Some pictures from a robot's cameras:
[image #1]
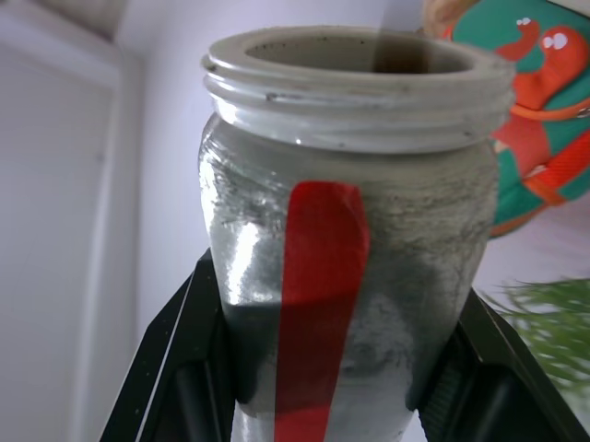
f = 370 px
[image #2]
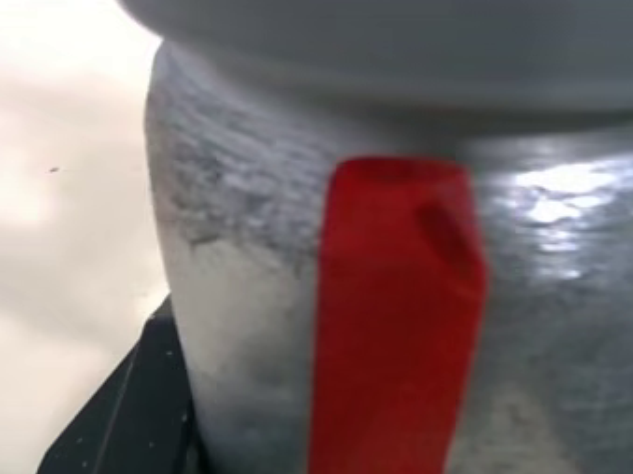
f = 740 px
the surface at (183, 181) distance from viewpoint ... 2 inches
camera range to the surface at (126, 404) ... 3 inches
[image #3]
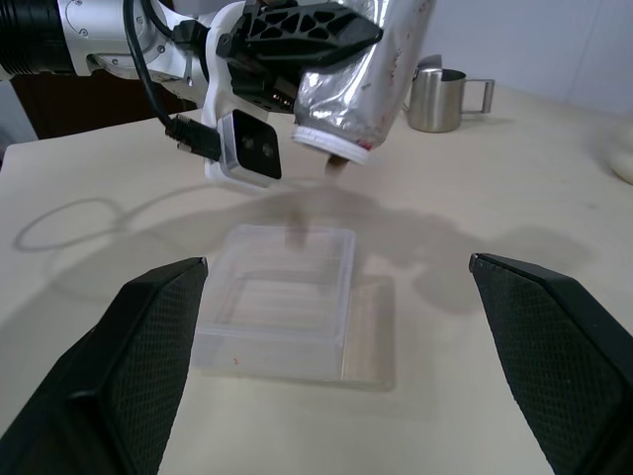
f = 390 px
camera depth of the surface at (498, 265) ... 4 inches
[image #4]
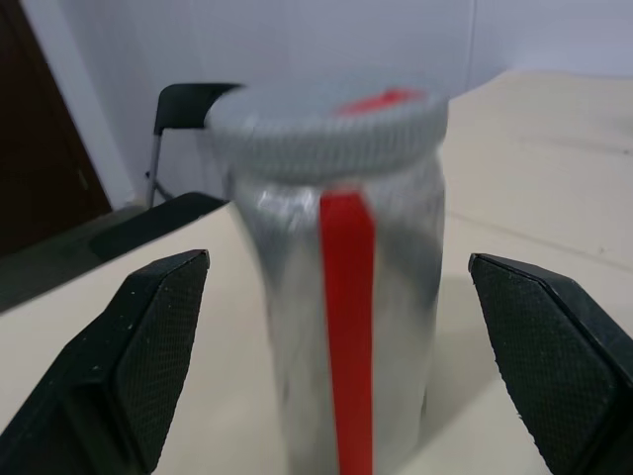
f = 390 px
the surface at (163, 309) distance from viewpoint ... 3 inches
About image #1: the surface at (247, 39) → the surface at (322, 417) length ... 3 inches
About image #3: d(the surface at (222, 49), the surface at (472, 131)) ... 18 inches
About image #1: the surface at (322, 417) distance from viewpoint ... 3 inches
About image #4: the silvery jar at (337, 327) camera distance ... 4 inches
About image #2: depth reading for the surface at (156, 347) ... 3 inches
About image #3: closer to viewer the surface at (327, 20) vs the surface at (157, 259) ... the surface at (327, 20)
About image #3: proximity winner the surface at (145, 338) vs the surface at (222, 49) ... the surface at (145, 338)
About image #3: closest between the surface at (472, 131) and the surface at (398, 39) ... the surface at (398, 39)
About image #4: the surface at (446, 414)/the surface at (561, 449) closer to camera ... the surface at (561, 449)
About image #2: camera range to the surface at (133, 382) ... 3 inches
